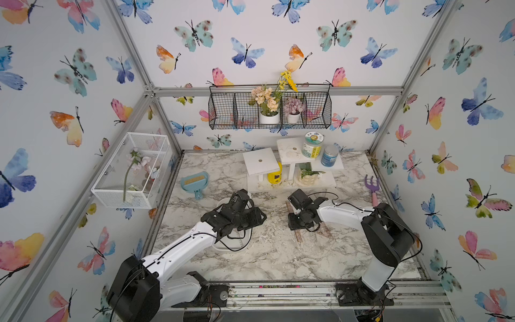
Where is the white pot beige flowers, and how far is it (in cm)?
(267, 116), 92.3 cm
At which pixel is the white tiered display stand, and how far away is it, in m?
(288, 169), 1.030 m
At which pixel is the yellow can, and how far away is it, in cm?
(274, 178), 102.1 cm
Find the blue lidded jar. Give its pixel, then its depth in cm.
(330, 153), 89.4 cm
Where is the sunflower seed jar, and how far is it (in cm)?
(312, 149), 84.6 cm
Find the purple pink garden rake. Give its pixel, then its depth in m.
(370, 185), 1.081 m
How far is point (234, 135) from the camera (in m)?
1.18
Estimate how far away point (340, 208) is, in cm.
60.1
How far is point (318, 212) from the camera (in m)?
0.66
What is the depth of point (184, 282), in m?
0.59
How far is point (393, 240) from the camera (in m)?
0.48
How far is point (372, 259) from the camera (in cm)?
57.0
